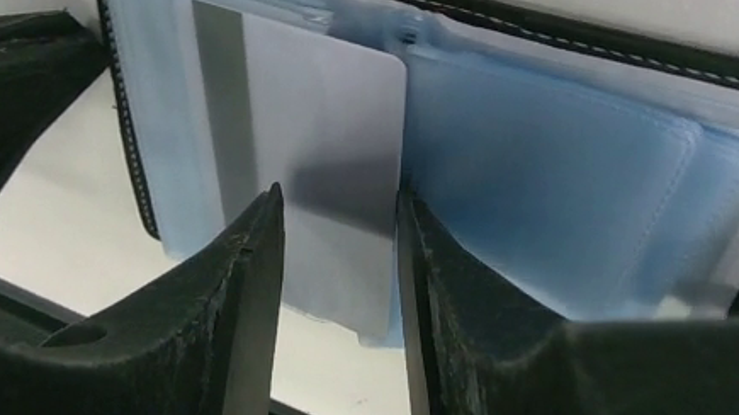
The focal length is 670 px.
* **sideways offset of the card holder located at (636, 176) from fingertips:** right: 2 inches
